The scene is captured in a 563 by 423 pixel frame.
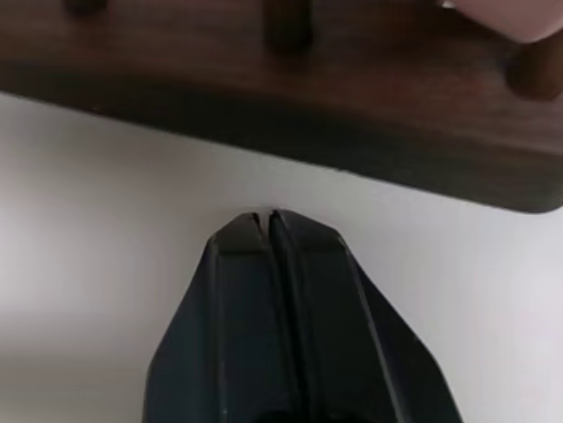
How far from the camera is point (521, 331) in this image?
98 mm

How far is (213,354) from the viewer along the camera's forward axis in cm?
6.6

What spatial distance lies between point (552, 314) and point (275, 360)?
0.180 feet

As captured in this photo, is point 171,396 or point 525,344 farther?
point 525,344

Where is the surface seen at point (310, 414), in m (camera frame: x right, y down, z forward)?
(0.003, 0.020, 0.063)

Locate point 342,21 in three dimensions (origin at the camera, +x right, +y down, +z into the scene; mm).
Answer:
(10, -31, 104)

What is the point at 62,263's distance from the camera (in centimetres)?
10.3

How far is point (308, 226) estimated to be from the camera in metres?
0.089

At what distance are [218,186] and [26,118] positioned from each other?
0.043 metres

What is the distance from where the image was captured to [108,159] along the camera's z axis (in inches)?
4.38

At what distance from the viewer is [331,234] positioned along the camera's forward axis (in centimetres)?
8.8

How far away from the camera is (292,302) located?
73 millimetres

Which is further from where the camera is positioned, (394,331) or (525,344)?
(525,344)

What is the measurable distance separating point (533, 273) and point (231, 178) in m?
0.048

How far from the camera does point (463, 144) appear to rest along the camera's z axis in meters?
0.098

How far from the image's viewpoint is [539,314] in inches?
3.95

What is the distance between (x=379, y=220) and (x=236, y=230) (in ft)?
0.076

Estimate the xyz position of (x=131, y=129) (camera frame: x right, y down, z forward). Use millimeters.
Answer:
(-28, -15, 115)

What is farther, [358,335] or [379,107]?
[379,107]

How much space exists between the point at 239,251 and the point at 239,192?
2.3 centimetres

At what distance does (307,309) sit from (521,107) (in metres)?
0.048
